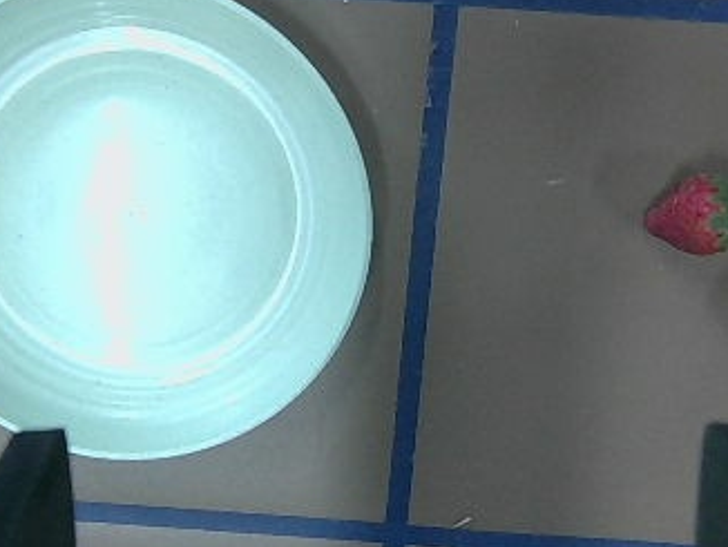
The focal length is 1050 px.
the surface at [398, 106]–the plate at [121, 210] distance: 121 millimeters
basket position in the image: Can't see any basket
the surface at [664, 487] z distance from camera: 473 millimeters
